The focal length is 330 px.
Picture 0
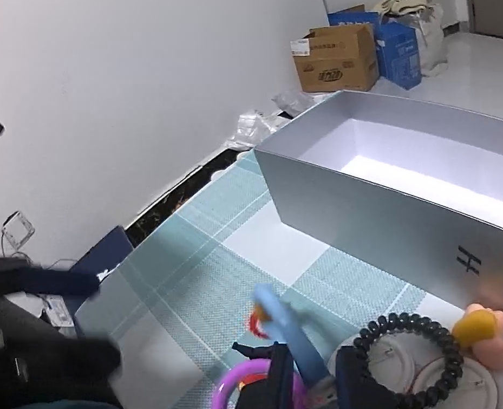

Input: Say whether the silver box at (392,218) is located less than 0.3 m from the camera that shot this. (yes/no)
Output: Yes.
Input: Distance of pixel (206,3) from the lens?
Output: 0.966 m.
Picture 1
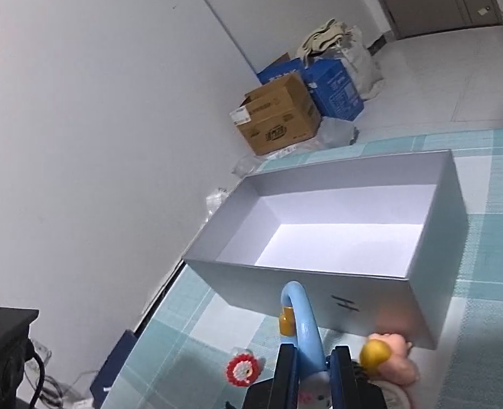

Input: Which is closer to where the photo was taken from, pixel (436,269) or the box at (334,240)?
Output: Pixel (436,269).
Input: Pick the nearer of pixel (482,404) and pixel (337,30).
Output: Pixel (482,404).
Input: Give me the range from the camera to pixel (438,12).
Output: 1.819 m.
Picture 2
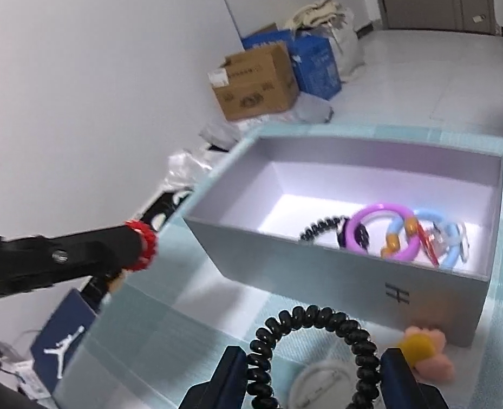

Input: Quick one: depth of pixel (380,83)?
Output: 1.412 m.
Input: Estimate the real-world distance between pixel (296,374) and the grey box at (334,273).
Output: 0.064 m.
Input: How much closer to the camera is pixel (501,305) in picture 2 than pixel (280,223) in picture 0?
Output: 0.098 m.
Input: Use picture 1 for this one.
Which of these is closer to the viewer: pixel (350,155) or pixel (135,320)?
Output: Pixel (350,155).
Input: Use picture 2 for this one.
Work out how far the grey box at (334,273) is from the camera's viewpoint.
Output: 0.160 m.
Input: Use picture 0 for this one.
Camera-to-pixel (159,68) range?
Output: 0.976 m.
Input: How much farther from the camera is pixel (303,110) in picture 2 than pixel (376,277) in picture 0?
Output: 1.010 m.
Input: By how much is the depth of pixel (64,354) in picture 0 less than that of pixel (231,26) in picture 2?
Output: 1.188 m.
